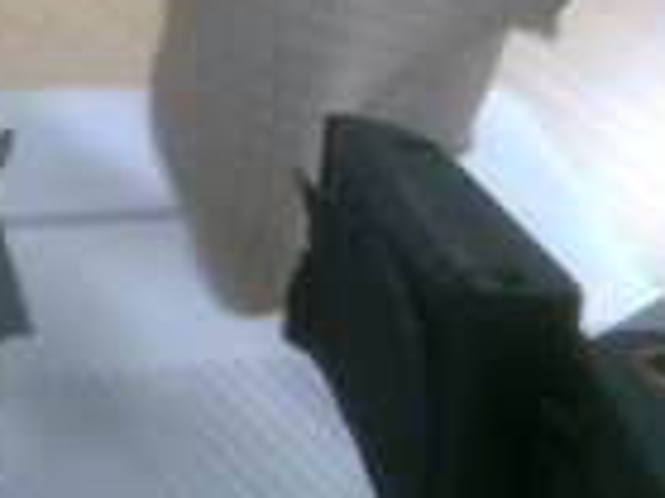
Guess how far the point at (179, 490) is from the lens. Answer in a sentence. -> From the lens, the point at (179, 490) is about 6.7 inches away.
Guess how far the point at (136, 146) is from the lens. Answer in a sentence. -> From the lens, the point at (136, 146) is about 8.6 inches away.
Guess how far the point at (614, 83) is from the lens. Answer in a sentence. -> From the lens, the point at (614, 83) is about 12.2 inches away.
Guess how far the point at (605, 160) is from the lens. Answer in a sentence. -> From the lens, the point at (605, 160) is about 11.3 inches away.
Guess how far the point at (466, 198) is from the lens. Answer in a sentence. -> From the lens, the point at (466, 198) is about 3.5 inches away.
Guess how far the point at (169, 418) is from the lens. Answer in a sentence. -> From the lens, the point at (169, 418) is about 7.0 inches away.
